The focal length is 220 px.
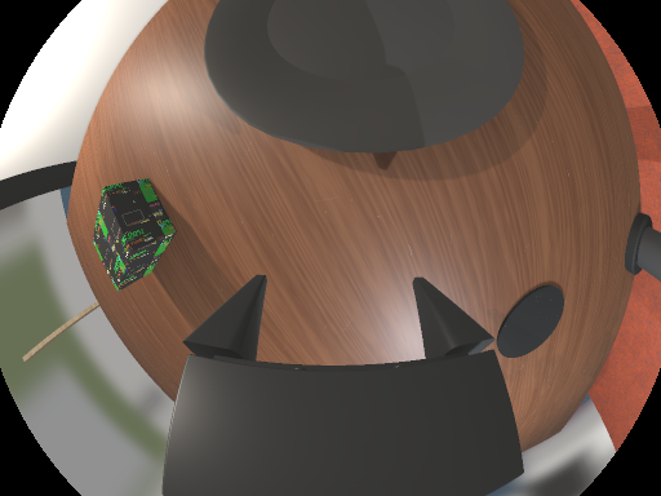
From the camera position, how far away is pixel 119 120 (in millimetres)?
169

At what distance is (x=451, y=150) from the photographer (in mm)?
130

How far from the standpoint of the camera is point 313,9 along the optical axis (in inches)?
3.98

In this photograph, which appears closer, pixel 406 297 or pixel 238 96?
pixel 238 96

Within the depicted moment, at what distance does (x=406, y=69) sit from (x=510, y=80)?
8.0 centimetres

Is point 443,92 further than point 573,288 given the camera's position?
No

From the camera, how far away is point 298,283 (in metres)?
0.190

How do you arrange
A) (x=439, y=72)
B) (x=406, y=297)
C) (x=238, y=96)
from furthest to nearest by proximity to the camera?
(x=406, y=297)
(x=238, y=96)
(x=439, y=72)

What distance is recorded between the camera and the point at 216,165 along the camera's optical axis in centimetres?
16.7

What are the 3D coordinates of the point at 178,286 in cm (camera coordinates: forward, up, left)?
(23.0, -4.9, 19.4)

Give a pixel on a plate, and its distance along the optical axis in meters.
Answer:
(364, 69), 0.117 meters

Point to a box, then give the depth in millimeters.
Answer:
(131, 231), 147 millimeters

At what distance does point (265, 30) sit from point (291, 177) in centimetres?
14.0

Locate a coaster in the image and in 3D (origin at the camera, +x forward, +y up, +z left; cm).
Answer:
(531, 322), at (15.3, -7.9, -21.4)

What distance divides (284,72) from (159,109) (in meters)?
0.162

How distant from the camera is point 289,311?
0.667 feet

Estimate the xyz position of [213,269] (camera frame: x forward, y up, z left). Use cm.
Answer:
(20.6, -2.2, 12.2)

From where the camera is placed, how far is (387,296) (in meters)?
0.178

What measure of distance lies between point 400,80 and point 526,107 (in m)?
0.111

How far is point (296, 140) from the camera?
0.131 m
